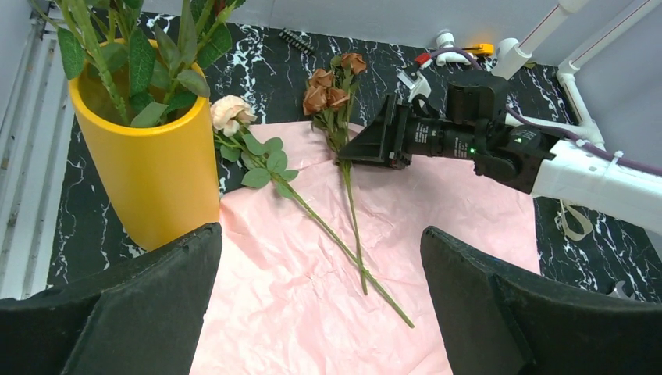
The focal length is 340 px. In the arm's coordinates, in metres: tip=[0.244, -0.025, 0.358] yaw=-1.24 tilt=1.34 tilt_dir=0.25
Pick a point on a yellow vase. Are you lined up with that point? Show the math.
Yellow vase: at (154, 162)
Going straight down, the gripper lands at: (244, 313)
Offset right in the picture: about -0.095 m
Offset up in the picture: about 0.078 m
Picture right, in the arm's axes = (cos(yaw), sin(yaw)) = (cos(-1.24), sin(-1.24)) = (0.325, -0.946)
Picture up, in the arm's axes = (-sin(yaw), cos(yaw)) = (0.946, 0.325)
Move = offset right * picture right + offset up * picture up = -0.095 * (0.325, -0.946) + 0.078 * (0.946, 0.325) = (0.043, 0.115) m
Target = tip + move = (0.244, -0.025) + (0.043, 0.115) = (0.287, 0.090) m
Distance to move = sqrt(0.043^2 + 0.115^2) = 0.123 m
Lined up (within 0.02 m)? 0.123 >= 0.02, so no
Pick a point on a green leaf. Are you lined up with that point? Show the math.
Green leaf: at (72, 51)
Going straight down, the gripper lands at: (244, 313)
Offset right in the picture: about -0.141 m
Offset up in the picture: about 0.113 m
Picture right, in the arm's axes = (cos(yaw), sin(yaw)) = (cos(-1.24), sin(-1.24)) = (0.325, -0.946)
Picture up, in the arm's axes = (-sin(yaw), cos(yaw)) = (0.946, 0.325)
Move = offset right * picture right + offset up * picture up = -0.141 * (0.325, -0.946) + 0.113 * (0.946, 0.325) = (0.061, 0.170) m
Target = tip + move = (0.244, -0.025) + (0.061, 0.170) = (0.305, 0.145) m
Distance to move = sqrt(0.061^2 + 0.170^2) = 0.181 m
Lined up (within 0.02 m)? 0.181 >= 0.02, so no
